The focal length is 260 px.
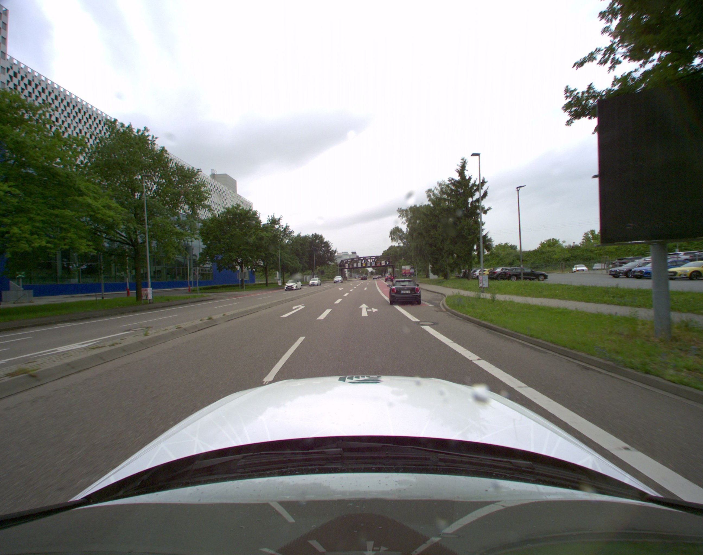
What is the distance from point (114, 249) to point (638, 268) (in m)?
47.1

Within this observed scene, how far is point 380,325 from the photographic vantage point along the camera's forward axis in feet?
26.8

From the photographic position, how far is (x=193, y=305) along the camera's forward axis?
19345 millimetres

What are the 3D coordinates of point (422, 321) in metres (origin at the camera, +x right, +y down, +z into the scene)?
(2.20, 1.51, 8.82)

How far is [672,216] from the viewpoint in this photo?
470 cm

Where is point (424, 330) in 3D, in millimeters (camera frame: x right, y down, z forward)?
(1894, 1498, 7332)

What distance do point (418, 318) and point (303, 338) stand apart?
460 cm

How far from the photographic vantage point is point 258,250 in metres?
47.7

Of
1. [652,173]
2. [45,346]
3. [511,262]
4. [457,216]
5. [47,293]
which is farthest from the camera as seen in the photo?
[511,262]

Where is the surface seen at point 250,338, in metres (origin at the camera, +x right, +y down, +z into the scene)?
(-2.72, 1.57, 6.75)

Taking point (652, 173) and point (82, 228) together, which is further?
point (82, 228)

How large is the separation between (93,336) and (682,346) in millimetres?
14158

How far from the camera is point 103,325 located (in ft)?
34.5

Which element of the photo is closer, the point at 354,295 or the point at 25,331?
the point at 25,331

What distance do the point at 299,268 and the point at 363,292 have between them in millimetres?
45350

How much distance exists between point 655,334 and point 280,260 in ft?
171

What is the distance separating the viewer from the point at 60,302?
25.7 meters

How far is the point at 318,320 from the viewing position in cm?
922

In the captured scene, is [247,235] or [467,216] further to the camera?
[247,235]

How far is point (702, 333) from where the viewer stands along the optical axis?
5.09 metres

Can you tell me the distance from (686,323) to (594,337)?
9.09 feet

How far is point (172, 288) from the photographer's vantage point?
5616 centimetres

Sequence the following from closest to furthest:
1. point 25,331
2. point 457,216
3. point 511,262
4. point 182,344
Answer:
point 182,344
point 25,331
point 457,216
point 511,262
